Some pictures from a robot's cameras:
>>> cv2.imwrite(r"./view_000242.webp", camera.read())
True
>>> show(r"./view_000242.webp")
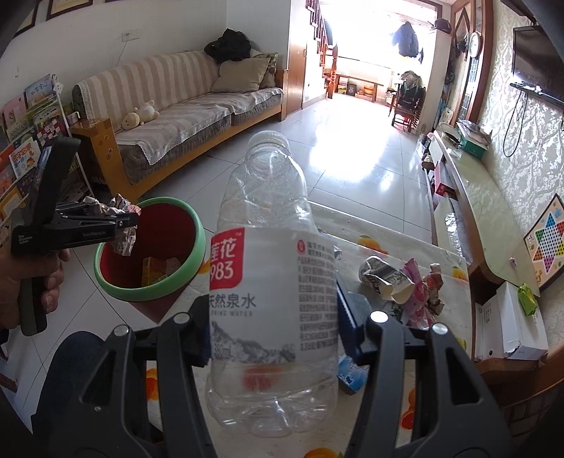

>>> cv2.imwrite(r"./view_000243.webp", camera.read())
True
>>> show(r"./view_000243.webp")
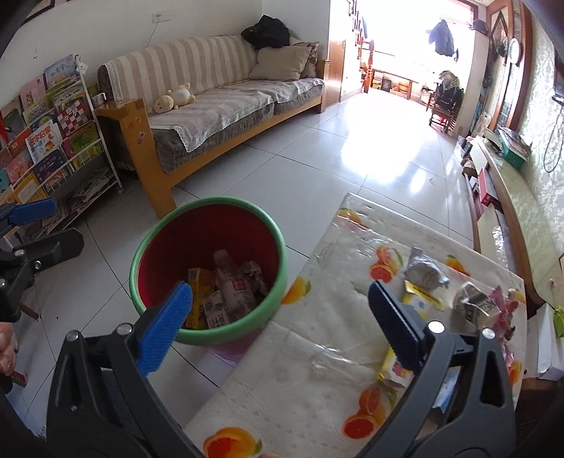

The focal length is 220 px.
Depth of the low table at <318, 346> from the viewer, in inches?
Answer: 9.0
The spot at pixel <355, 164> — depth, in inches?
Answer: 52.1
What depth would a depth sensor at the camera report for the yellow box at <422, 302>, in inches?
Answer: 8.4
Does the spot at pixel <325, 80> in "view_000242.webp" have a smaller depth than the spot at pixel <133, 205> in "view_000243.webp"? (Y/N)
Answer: N
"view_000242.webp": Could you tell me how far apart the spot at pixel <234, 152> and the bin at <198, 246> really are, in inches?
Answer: 53.4
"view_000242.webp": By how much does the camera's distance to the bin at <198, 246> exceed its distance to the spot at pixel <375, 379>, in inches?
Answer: 11.9
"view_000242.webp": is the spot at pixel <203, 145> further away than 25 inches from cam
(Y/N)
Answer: Y
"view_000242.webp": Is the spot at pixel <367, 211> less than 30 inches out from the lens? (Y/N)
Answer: N
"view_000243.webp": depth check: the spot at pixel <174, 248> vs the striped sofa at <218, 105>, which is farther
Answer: striped sofa at <218, 105>
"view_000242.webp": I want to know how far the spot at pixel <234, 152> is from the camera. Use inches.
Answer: 61.6
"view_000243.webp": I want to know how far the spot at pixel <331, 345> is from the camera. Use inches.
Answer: 9.1
